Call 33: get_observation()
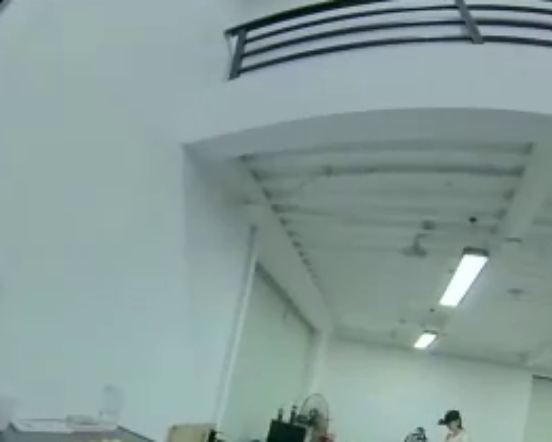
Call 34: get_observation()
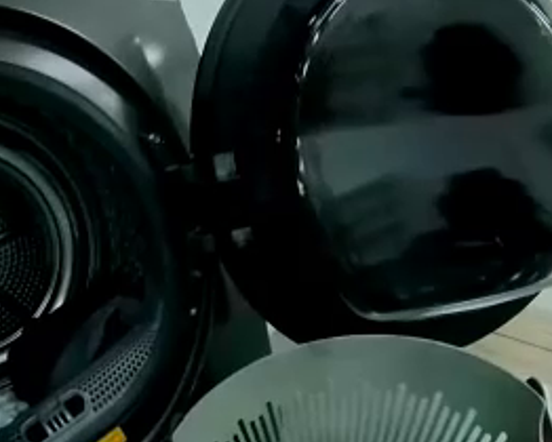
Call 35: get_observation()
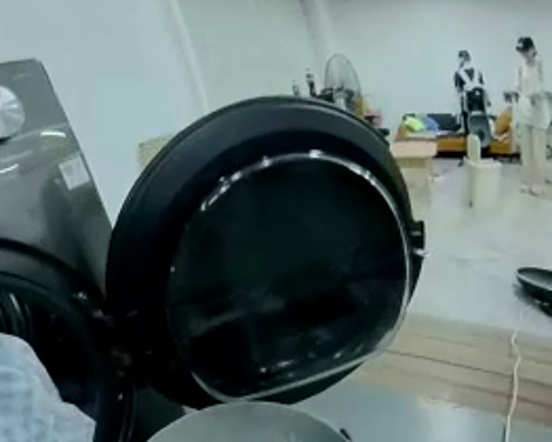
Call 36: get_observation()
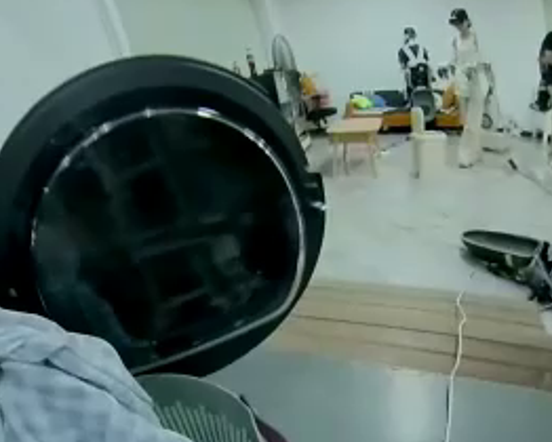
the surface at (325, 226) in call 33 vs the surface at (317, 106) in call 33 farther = The surface at (325, 226) in call 33.
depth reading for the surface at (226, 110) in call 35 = 0.37 m.
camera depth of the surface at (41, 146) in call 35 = 0.31 m.
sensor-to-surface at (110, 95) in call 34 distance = 0.26 m.
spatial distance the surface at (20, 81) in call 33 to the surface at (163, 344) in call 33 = 1.45 m.
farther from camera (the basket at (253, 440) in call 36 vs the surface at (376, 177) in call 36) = The surface at (376, 177) in call 36.
